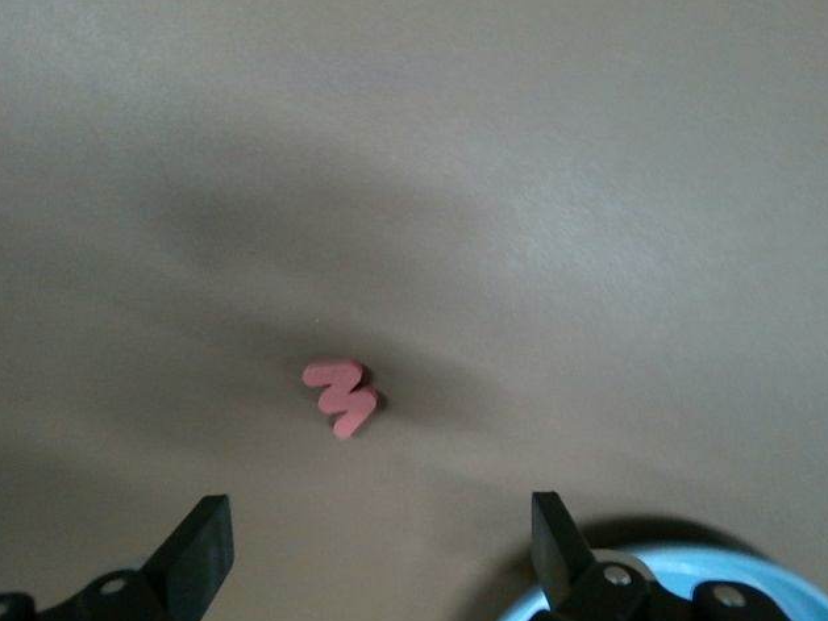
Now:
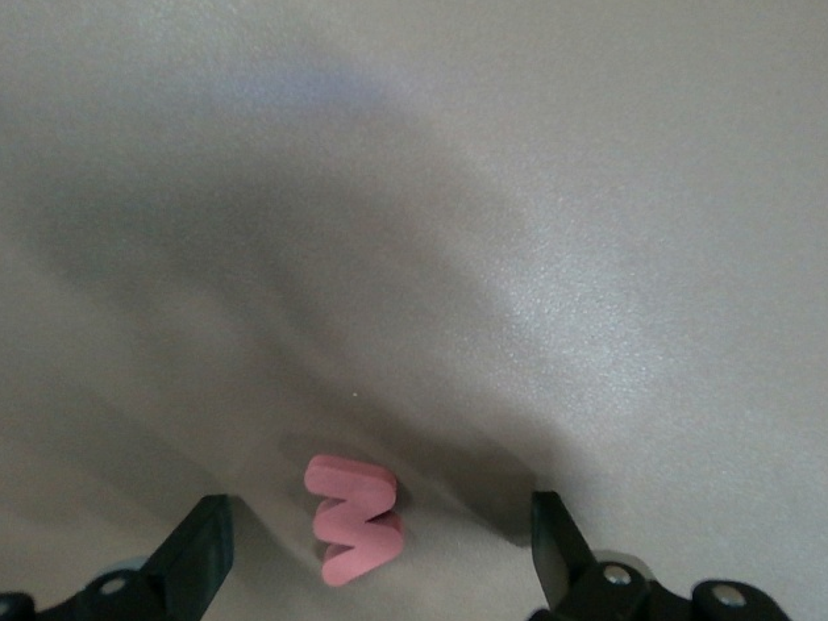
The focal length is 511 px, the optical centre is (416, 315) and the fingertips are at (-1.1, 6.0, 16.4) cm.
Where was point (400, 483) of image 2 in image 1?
[365, 365]
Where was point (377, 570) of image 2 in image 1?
[365, 422]
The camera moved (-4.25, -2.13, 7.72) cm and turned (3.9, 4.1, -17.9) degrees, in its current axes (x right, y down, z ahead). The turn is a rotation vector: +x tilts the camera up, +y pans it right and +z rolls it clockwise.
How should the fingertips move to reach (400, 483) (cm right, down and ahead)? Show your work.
Match in image 1: (365, 365)
Lens distortion: small
With the camera's turn undone = (365, 365) rotated by (-3.9, -4.1, 17.9) degrees = (309, 376)
Disparity in y = 376 - 483 = -107 px
Pixels from centre = 376 - 315 = 61 px
Depth = (focal length × move down - pixels from centre × move ahead) / disparity = (511 × (-2.13) - 61 × 7.72) / (-107) = (-1088.43 - 470.92) / (-107) = -1559.35 / (-107) = 14.6 cm
Right of the camera = (x - centre x) × depth / focal length = (400 - 416) × 14.6 / 511 = -0.5 cm
Down from the camera = (y - centre y) × depth / focal length = (483 - 315) × 14.6 / 511 = 4.8 cm
From the fingertips = (right, down, depth) - fingertips = (-0.5, 4.8, 14.6) - (-1.1, 6.0, 16.4) = (0.6, -1.2, -1.8) cm
Is that point where the fingertips would close? maybe
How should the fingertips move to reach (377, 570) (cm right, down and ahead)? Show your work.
Match in image 1: (365, 422)
Lens distortion: small
With the camera's turn undone = (365, 422) rotated by (-3.9, -4.1, 17.9) degrees = (290, 432)
Disparity in y = 432 - 570 = -138 px
Pixels from centre = 432 - 315 = 117 px
Depth = (focal length × move down - pixels from centre × move ahead) / disparity = (511 × (-2.13) - 117 × 7.72) / (-138) = (-1088.43 - 903.24) / (-138) = -1991.67 / (-138) = 14.4 cm
Right of the camera = (x - centre x) × depth / focal length = (377 - 416) × 14.4 / 511 = -1.1 cm
Down from the camera = (y - centre y) × depth / focal length = (570 - 315) × 14.4 / 511 = 7.2 cm
From the fingertips = (right, down, depth) - fingertips = (-1.1, 7.2, 14.4) - (-1.1, 6.0, 16.4) = (0.0, 1.2, -2.0) cm
Is that point where the fingertips would close? maybe
